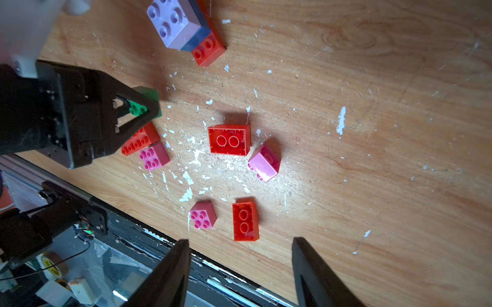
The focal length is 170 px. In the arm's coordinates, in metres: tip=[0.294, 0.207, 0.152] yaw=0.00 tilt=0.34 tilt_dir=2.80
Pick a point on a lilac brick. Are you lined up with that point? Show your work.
Lilac brick: pixel (264, 162)
Where the gripper would land: (273, 163)
Offset right in the picture ≈ -0.010 m
Offset up in the picture ≈ 0.002 m
Picture right, in the arm's axes = (cos(yaw), sin(yaw)) = (cos(0.00), sin(0.00)) = (1.000, 0.000)
Picture up, in the arm's axes = (-sin(yaw), cos(yaw)) = (0.000, 1.000)
Move = offset right * picture right + offset up * picture up = -0.010 * (1.000, 0.000) + 0.002 * (0.000, 1.000) = (-0.010, 0.002) m
Target = tip + move = (0.294, 0.207) + (-0.010, 0.002) = (0.284, 0.209) m
Distance to move = sqrt((-0.010)^2 + 0.002^2) = 0.010 m
Lined up (within 0.02 m)? 0.010 < 0.02, so yes
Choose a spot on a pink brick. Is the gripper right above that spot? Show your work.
Pink brick: pixel (154, 157)
Where the gripper would land: (273, 163)
Offset right in the picture ≈ -0.178 m
Offset up in the picture ≈ -0.019 m (measured in the arm's xy plane; from this camera angle, the point appears above the landing spot)
Picture right, in the arm's axes = (cos(yaw), sin(yaw)) = (cos(0.00), sin(0.00)) = (1.000, 0.000)
Picture up, in the arm's axes = (-sin(yaw), cos(yaw)) = (0.000, 1.000)
Move = offset right * picture right + offset up * picture up = -0.178 * (1.000, 0.000) + (-0.019) * (0.000, 1.000) = (-0.178, -0.019) m
Target = tip + move = (0.294, 0.207) + (-0.178, -0.019) = (0.116, 0.188) m
Distance to move = sqrt((-0.178)^2 + (-0.019)^2) = 0.179 m
Lined up (within 0.02 m)? 0.179 >= 0.02, so no
